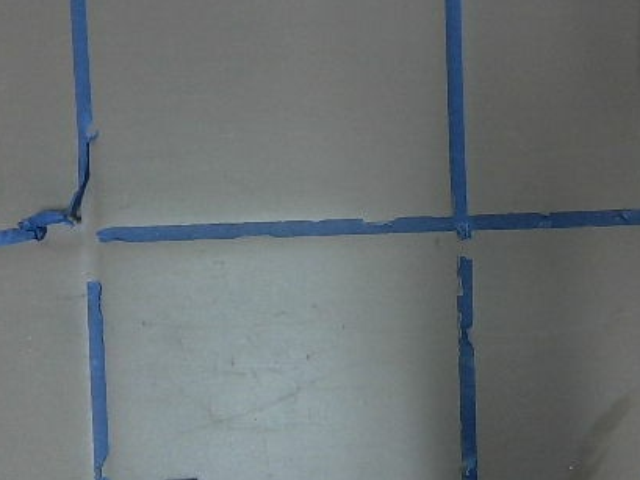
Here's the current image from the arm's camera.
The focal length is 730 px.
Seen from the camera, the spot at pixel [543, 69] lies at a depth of 45.2 cm.
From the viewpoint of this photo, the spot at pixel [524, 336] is 46.1 cm away.
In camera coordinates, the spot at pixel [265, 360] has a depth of 47.7 cm.
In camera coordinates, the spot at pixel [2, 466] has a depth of 49.4 cm.
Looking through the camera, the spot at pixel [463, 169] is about 46.0 cm away.
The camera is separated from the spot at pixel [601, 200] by 45.3 cm.
